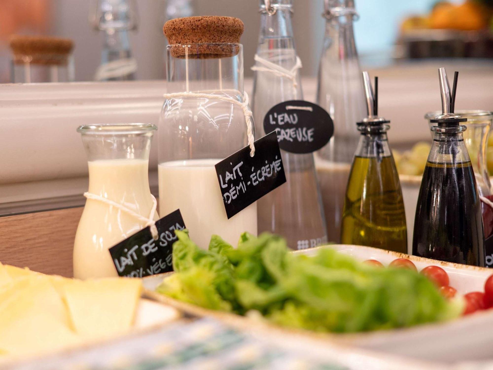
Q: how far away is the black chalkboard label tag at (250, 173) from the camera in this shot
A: That's 0.941 m.
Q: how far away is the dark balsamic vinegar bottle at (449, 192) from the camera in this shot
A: That's 0.909 m.
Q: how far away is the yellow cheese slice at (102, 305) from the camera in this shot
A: That's 0.736 m.
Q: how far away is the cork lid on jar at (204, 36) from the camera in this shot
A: That's 0.904 m.
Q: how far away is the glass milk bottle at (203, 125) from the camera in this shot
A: That's 0.931 m.
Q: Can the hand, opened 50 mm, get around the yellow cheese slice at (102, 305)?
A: Nope.
